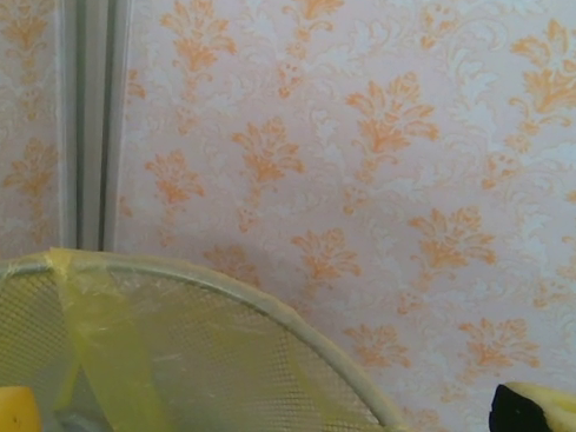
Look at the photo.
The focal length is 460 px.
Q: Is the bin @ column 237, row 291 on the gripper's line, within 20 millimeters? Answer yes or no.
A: No.
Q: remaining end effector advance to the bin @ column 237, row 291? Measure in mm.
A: 127 millimeters.
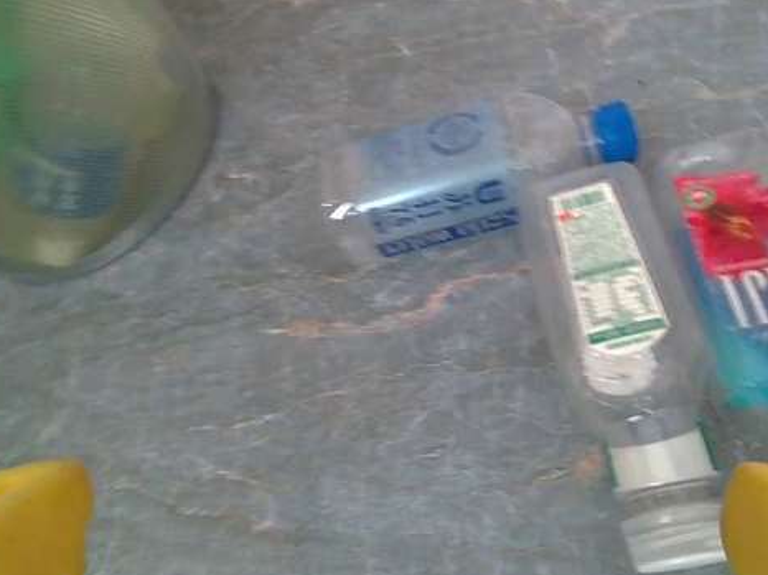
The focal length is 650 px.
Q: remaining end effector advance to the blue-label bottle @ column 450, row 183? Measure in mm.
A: 224 millimeters.
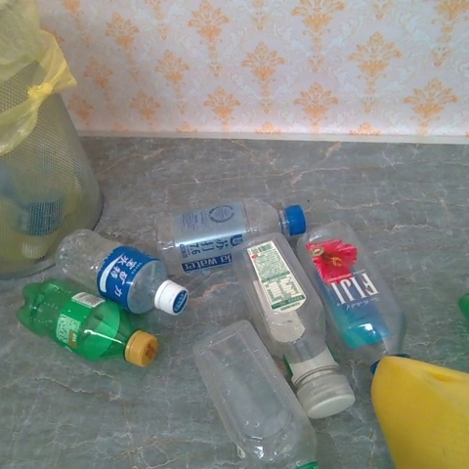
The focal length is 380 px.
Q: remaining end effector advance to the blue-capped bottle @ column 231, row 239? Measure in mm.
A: 285 millimeters.
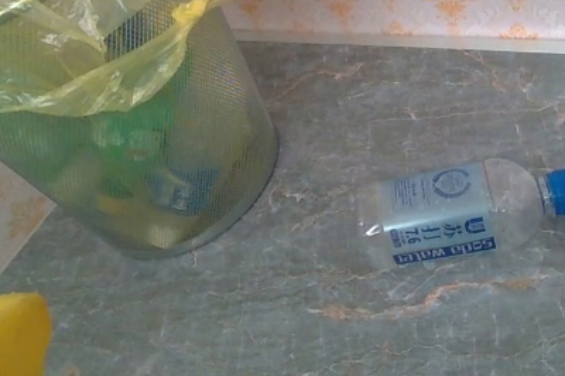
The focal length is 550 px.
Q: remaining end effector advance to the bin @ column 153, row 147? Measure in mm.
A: 315 millimeters.
